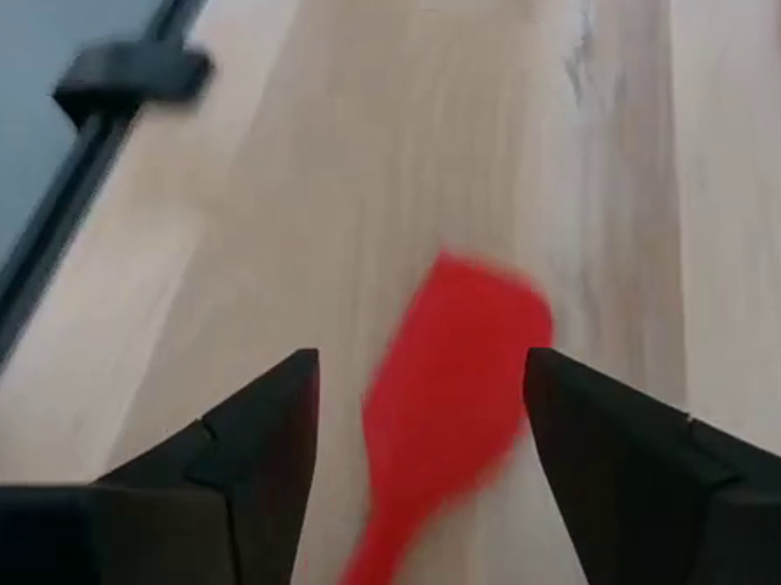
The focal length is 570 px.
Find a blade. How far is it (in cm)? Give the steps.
Pixel: (460, 376)
Opposite edges: (364, 407), (509, 452)
Apparent size = √((509 - 364)² + (452 - 407)²) = 152 px
True size ≈ 3.6 cm
Distance = focal length × true size / apparent size = 570 × 3.6 / 152 = 13.5 cm
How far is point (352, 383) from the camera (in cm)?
14.9
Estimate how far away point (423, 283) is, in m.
0.15
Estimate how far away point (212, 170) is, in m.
0.19
